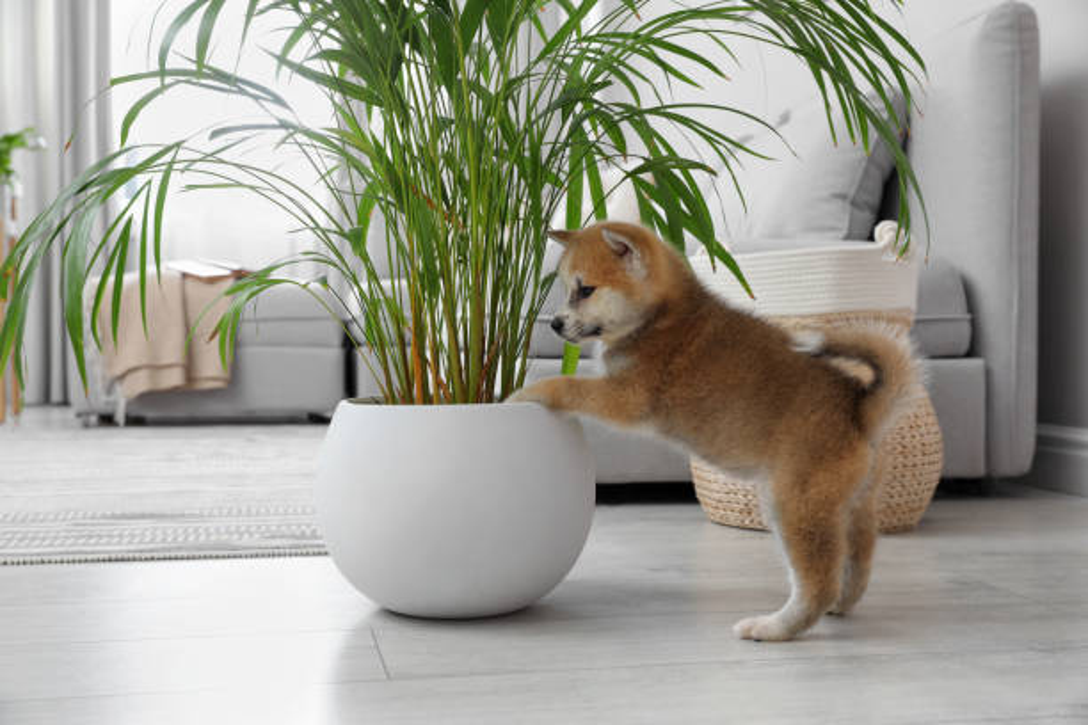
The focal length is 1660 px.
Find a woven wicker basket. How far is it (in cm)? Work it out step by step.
Pixel: (889, 468)
Edges: (701, 503), (936, 425)
Size in pixels = √((936 − 701)² + (503 − 425)²) = 248 px
Real size ≈ 35.9 cm
Depth = focal length × real size / size in pixels = 1660 × 35.9 / 248 = 240.3 cm
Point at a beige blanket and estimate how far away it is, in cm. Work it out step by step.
Pixel: (166, 334)
Edges: (118, 384), (221, 278)
Size in pixels = √((221 − 118)² + (384 − 278)²) = 148 px
Real size ≈ 36.6 cm
Depth = focal length × real size / size in pixels = 1660 × 36.6 / 148 = 410.5 cm
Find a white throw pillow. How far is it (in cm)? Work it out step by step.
Pixel: (806, 183)
Edges: (715, 219), (904, 127)
Size in pixels = √((904 − 715)² + (219 − 127)²) = 210 px
Real size ≈ 36.7 cm
Depth = focal length × real size / size in pixels = 1660 × 36.7 / 210 = 290.1 cm
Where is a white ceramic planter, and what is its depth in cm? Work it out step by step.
Pixel: (456, 503)
Edges: (317, 500), (591, 507)
Size in pixels = √((591 − 317)² + (507 − 500)²) = 274 px
Real size ≈ 30.4 cm
Depth = focal length × real size / size in pixels = 1660 × 30.4 / 274 = 184.2 cm
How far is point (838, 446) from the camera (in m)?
1.823
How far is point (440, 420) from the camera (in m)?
1.824
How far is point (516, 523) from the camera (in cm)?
183.5
